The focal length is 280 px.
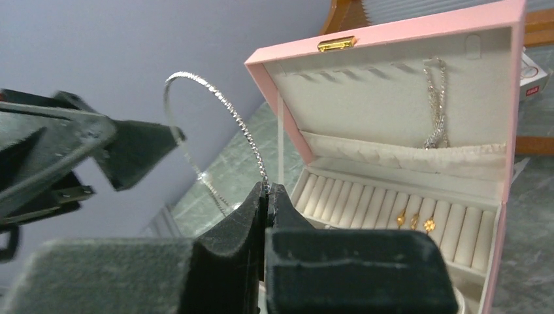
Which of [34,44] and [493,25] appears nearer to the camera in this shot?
[493,25]

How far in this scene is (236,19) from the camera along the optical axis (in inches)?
23.62

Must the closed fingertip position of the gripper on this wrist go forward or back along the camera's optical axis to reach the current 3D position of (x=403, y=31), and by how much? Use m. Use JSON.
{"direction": "forward", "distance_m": 0.044}

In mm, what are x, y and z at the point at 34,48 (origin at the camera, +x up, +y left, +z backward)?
(169, 390, -442)

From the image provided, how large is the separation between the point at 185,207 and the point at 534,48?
67.4 cm

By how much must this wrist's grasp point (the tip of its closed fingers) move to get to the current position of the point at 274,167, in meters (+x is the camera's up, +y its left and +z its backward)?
(-0.004, 0.009, -0.403)

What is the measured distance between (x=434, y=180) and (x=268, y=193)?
0.746ft

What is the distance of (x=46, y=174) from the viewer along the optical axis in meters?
0.14

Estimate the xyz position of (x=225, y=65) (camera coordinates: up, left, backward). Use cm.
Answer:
(19.8, 12.5, -62.5)

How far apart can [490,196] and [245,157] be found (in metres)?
0.45

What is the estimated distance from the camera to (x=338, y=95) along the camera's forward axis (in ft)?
0.95

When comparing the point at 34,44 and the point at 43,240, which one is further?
the point at 43,240

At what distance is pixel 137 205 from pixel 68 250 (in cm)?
68.9

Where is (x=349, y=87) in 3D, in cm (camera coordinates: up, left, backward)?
(6.5, -6.6, -27.5)

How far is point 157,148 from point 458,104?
24.7 centimetres

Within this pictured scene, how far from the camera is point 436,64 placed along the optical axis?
21.0cm

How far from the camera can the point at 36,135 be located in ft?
0.46

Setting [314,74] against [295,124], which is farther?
[295,124]

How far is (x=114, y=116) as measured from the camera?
0.54m

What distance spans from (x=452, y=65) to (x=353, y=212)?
0.19 m

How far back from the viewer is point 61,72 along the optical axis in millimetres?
471

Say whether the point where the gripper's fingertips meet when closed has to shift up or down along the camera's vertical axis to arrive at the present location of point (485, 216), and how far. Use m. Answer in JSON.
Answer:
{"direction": "down", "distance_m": 0.039}

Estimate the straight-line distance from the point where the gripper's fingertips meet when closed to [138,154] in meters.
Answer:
0.14

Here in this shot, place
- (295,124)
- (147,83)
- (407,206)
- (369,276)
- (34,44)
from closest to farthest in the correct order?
(369,276) < (407,206) < (295,124) < (34,44) < (147,83)

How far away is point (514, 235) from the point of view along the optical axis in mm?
299

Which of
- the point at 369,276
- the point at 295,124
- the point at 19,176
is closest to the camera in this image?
the point at 369,276

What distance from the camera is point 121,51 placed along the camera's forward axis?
19.96 inches
